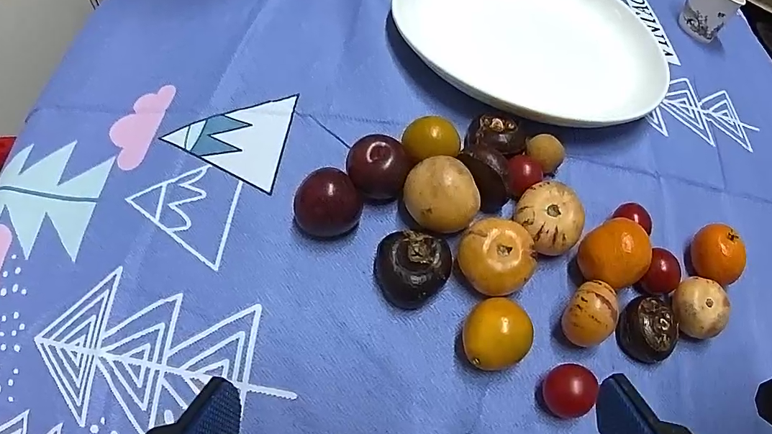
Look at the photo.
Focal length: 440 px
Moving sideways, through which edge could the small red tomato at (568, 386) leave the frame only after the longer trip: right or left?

Left.

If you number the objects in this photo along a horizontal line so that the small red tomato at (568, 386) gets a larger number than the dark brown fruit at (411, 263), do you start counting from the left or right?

Left.

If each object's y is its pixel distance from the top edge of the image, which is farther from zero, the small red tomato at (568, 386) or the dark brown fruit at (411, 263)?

The small red tomato.

